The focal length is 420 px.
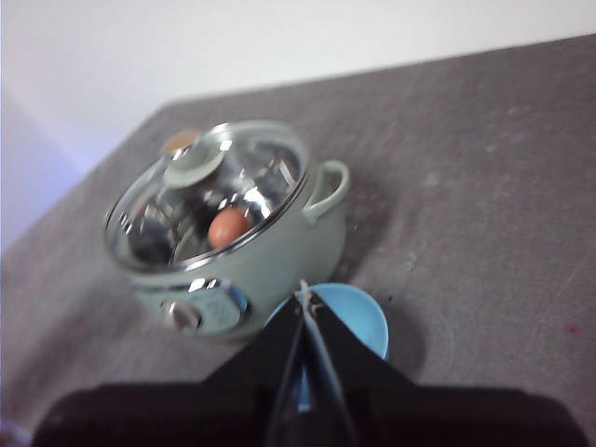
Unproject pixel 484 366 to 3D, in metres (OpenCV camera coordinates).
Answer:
(0.150, 0.121, 0.353)

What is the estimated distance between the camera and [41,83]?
4.131 feet

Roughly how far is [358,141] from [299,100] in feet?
0.766

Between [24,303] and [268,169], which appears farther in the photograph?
[24,303]

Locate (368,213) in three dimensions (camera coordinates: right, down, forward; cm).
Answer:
(8.0, -1.1, 53.1)

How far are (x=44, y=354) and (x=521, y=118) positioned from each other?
69.9cm

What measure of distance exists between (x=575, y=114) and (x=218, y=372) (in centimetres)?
59.0

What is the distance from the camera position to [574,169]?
0.465 meters

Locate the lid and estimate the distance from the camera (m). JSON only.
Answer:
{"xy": [209, 191], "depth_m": 0.521}

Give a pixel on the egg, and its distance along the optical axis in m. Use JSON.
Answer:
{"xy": [230, 226], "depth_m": 0.471}

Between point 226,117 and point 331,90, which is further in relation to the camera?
point 226,117

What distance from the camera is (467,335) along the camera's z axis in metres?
0.376

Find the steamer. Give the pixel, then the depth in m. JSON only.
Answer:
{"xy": [271, 262], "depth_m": 0.381}

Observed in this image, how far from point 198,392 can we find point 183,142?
382mm

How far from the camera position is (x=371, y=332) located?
38.0 centimetres

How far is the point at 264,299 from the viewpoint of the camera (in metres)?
0.397

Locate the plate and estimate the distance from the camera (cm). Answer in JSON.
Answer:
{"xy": [358, 318], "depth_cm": 39.2}

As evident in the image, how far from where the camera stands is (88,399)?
0.055 meters

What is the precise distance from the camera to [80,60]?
1.120 meters

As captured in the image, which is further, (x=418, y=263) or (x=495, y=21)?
(x=495, y=21)

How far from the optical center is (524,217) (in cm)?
44.4
